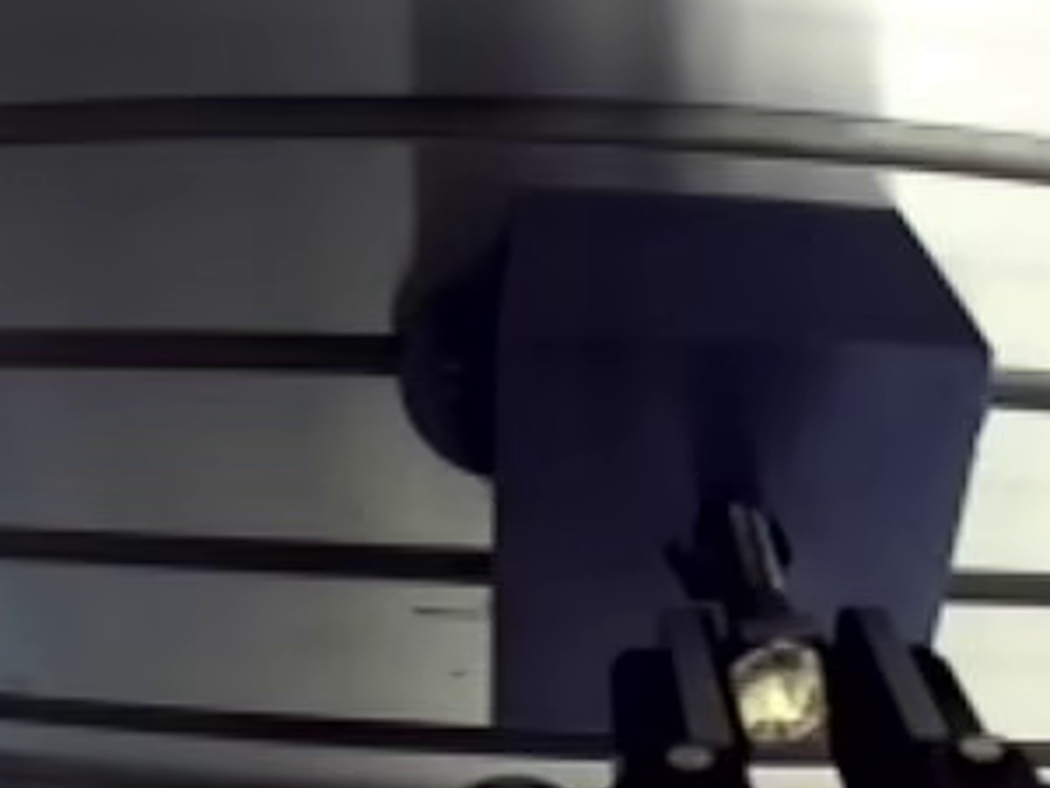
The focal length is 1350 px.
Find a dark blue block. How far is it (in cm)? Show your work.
Location: (740, 337)
Edge pixels: (499, 461), (964, 476)
Size in pixels = √((964 - 499)² + (476 - 461)²) = 465 px
Actual size ≈ 7.2 cm
Distance from the camera = focal length × actual size / size in pixels = 1350 × 7.2 / 465 = 20.9 cm
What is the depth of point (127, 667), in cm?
31.6
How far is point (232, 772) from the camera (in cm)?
33.5
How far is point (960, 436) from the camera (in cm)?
19.8
